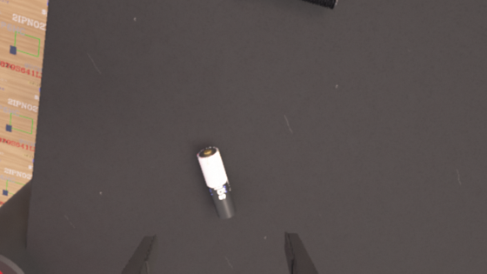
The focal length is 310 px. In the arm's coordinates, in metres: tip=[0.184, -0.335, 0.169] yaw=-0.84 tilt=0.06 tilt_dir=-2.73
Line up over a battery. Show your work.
Battery: pixel (216, 183)
Going straight down, the gripper lands at: (229, 139)
Gap right in the image ≈ -0.010 m
Gap up in the image ≈ -0.032 m
Image right, in the arm's axes = (cos(yaw), sin(yaw)) = (cos(-0.84), sin(-0.84)) = (0.667, -0.745)
Image up, in the arm's axes = (-sin(yaw), cos(yaw)) = (0.745, 0.667)
Move = gap right × image right + gap up × image up = -0.010 × (0.667, -0.745) + (-0.032) × (0.745, 0.667) = (-0.031, -0.014) m
New position = tip + move = (0.184, -0.335) + (-0.031, -0.014) = (0.153, -0.349) m
Distance to move = √((-0.031)² + (-0.014)²) = 0.034 m
Lined up to begin with (within 0.02 m)? 0.034 ≥ 0.02, so no
